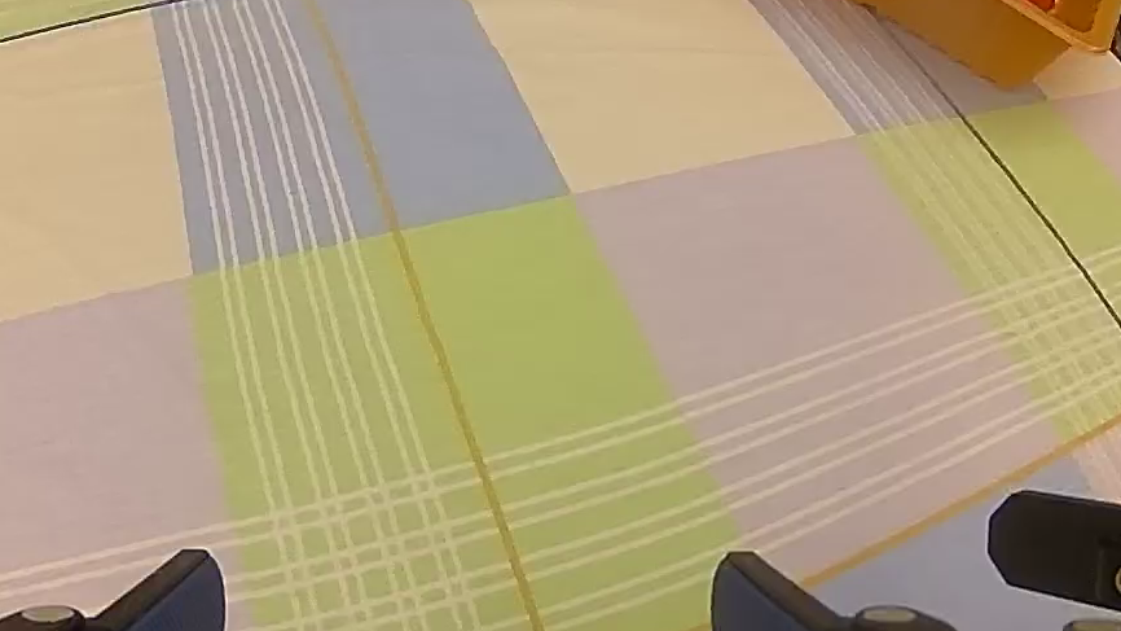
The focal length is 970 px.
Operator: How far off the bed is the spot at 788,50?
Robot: Its height is 0.0 cm.
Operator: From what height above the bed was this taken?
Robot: The camera is at 26.8 cm.
